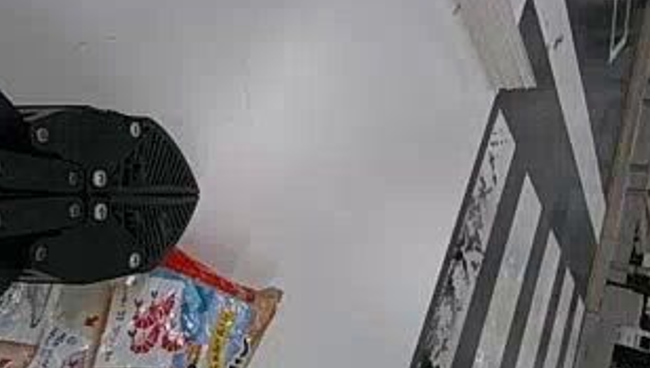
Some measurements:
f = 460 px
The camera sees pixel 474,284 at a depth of 255.6 centimeters.
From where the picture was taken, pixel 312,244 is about 31.8 centimeters away.
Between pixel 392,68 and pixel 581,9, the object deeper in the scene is pixel 581,9.
